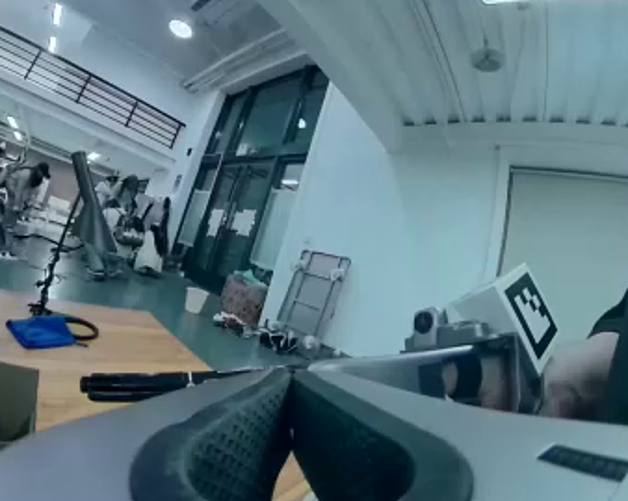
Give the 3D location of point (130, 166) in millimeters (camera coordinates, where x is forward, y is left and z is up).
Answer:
(5190, 3957, 1826)

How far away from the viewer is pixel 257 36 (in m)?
3.964

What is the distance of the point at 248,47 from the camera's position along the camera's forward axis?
13.375 ft

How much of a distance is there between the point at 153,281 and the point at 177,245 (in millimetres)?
1594

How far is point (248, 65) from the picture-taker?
15.020 ft

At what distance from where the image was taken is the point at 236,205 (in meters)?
4.543

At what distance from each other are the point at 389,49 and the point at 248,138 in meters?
3.550

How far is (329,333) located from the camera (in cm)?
283.4

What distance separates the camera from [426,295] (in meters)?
2.448

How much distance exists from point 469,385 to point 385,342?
256.2 cm

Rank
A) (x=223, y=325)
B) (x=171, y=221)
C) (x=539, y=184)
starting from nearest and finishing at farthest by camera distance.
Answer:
(x=539, y=184), (x=223, y=325), (x=171, y=221)

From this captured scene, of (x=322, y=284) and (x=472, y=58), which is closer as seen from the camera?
(x=472, y=58)

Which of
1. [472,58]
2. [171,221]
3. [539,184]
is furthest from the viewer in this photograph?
[171,221]

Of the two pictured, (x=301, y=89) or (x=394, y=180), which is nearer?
(x=394, y=180)

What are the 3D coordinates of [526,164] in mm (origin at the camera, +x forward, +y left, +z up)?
(2182, -1947, 757)

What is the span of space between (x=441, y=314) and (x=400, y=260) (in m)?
2.532

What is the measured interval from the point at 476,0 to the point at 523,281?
1960mm

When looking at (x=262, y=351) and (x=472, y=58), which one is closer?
(x=472, y=58)

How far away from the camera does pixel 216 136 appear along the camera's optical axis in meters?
5.442

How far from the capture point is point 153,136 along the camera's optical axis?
516.5 centimetres

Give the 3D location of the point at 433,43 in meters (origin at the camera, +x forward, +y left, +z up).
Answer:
(1.635, -0.877, 1.448)

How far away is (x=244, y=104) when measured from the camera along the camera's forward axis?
5095 mm

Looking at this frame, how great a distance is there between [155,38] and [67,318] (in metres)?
5.958
